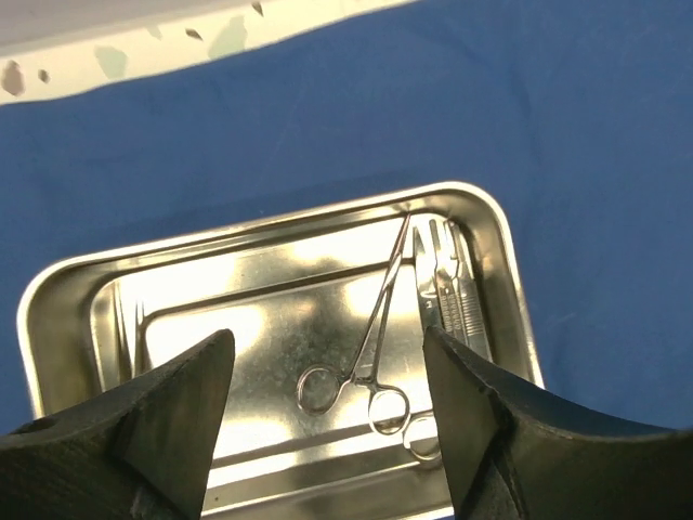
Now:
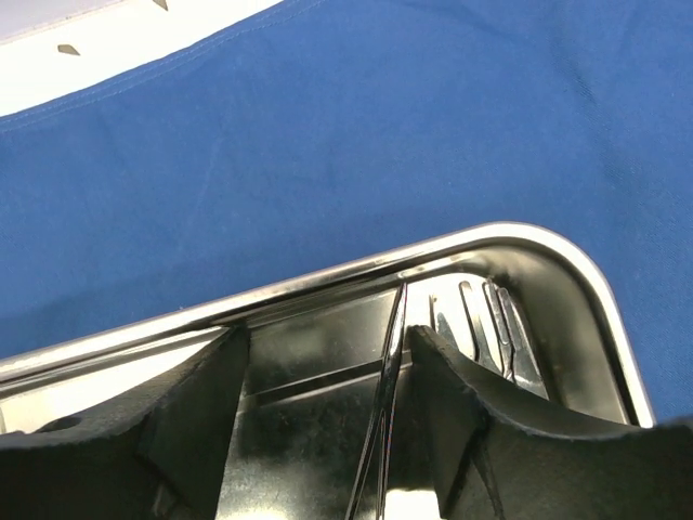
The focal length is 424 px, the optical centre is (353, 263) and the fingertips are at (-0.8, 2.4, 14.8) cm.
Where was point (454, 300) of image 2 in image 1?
[426, 230]
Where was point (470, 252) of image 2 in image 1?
[437, 199]
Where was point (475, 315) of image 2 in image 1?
[438, 241]
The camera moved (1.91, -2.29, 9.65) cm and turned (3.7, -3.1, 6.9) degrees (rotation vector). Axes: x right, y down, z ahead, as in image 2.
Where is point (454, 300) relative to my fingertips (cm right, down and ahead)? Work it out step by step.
In image 1: (426, 230)
Lens distortion: small
With the camera's turn undone = (426, 230) rotated by (-3.7, 3.1, -6.9) degrees = (447, 247)
Disparity in y = 247 - 300 = -53 px
Pixels from centre = 247 - 263 = -16 px
Depth = (focal length * move down - pixels from centre * move ahead) / disparity = (424 * (-2.29) - (-16) * 9.65) / (-53) = (-970.96 - (-154.4)) / (-53) = -816.56 / (-53) = 15.4 cm
Right of the camera = (x - centre x) * depth / focal length = (454 - 353) * 15.4 / 424 = 3.7 cm
Down from the camera = (y - centre y) * depth / focal length = (300 - 263) * 15.4 / 424 = 1.3 cm
Offset = (right, down, depth) - fingertips = (3.7, 1.3, 15.4) - (-0.8, 2.4, 14.8) = (4.5, -1.1, 0.6) cm
Between the fingers? maybe
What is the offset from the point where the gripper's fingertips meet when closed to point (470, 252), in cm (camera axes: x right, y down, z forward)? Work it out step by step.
In image 1: (437, 199)
Lens distortion: small
With the camera's turn undone = (437, 199) rotated by (-3.7, 3.1, -6.9) degrees = (454, 215)
Disparity in y = 215 - 252 = -37 px
Pixels from centre = 215 - 263 = -48 px
Depth = (focal length * move down - pixels from centre * move ahead) / disparity = (424 * (-2.29) - (-48) * 9.65) / (-37) = (-970.96 - (-463.2)) / (-37) = -507.76 / (-37) = 13.7 cm
Right of the camera = (x - centre x) * depth / focal length = (470 - 353) * 13.7 / 424 = 3.8 cm
Down from the camera = (y - centre y) * depth / focal length = (252 - 263) * 13.7 / 424 = -0.4 cm
Offset = (right, down, depth) - fingertips = (3.8, -0.4, 13.7) - (-0.8, 2.4, 14.8) = (4.6, -2.8, -1.1) cm
Between the fingers? no
